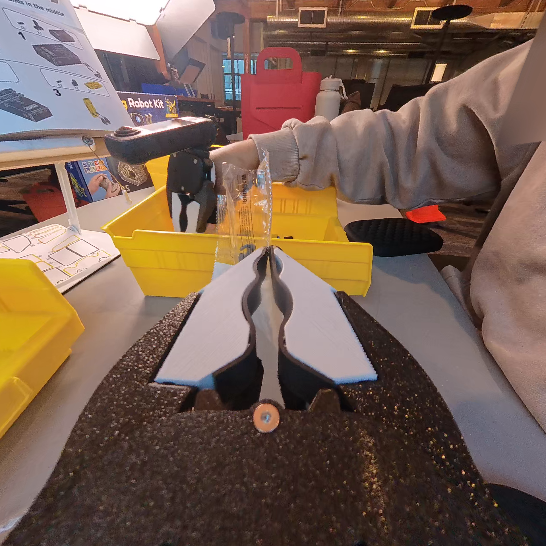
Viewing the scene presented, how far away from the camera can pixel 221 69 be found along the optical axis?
15.915 ft

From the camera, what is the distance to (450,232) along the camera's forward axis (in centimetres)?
218.4

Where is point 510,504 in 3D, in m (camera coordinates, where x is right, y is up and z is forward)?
(0.147, -0.143, 0.141)

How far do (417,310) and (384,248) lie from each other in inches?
5.49

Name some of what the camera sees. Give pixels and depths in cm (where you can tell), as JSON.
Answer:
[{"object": "stand", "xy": [68, 196], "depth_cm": 34.7}, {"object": "clear plastic bag", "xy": [248, 206]}, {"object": "yellow bin", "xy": [177, 254], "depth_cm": 25.2}, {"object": "beige sleeve", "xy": [413, 148], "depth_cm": 34.0}]

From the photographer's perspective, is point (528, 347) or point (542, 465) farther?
point (528, 347)

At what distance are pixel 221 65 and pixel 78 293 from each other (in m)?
6.39

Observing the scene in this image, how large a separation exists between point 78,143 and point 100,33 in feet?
1.52

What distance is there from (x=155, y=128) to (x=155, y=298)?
0.653 ft

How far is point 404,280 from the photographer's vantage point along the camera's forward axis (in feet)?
1.18

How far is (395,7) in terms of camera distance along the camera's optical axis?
15.910 ft

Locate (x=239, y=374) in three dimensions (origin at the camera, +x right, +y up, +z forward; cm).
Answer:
(-1.0, -3.1, 6.9)

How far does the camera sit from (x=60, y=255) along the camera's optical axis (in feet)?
1.13

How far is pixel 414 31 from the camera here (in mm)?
4898

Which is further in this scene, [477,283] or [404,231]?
[404,231]

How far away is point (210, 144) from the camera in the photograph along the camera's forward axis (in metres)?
0.29

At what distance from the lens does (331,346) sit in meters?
0.07

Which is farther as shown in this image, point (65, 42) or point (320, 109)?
point (320, 109)
